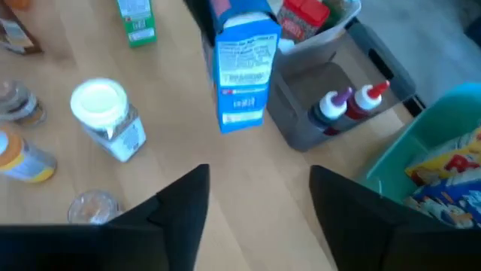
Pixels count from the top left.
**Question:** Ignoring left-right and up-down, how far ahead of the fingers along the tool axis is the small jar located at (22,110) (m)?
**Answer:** 0.160 m

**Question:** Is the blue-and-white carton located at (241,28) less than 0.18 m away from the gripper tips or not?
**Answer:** yes

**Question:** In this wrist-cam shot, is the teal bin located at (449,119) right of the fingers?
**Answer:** yes

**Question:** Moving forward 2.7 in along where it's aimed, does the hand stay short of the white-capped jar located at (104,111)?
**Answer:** yes

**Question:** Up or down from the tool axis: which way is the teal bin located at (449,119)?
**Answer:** down

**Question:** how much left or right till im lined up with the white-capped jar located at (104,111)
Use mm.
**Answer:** 127 mm left

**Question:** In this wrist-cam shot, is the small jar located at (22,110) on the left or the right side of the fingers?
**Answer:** left

